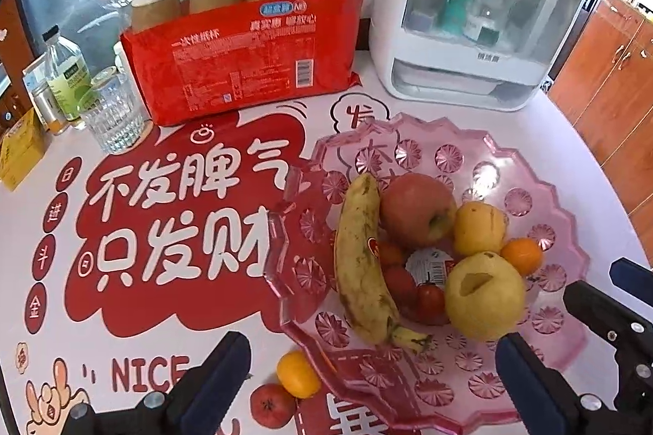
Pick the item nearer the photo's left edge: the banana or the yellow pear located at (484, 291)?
The banana
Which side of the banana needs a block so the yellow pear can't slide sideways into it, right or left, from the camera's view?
Right
